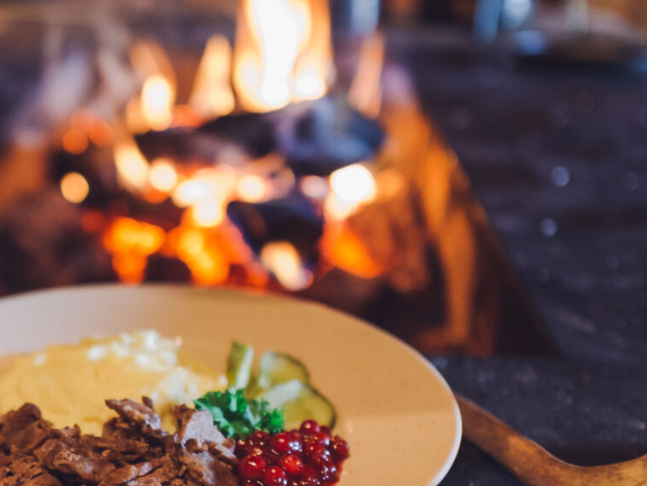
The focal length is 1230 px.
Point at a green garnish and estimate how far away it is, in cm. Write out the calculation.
Location: (239, 413)
Opposite edges: (195, 401), (281, 424)
Span in pixels = √((281 - 195)² + (424 - 401)²) = 89 px
Actual span ≈ 4.0 cm
Distance = focal length · actual span / span in pixels = 1230 · 4.0 / 89 = 55.3 cm
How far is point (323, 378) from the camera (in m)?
0.59
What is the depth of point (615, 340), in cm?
69.8
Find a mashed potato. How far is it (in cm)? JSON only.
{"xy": [105, 379], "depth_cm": 56.2}
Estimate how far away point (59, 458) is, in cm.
50.0
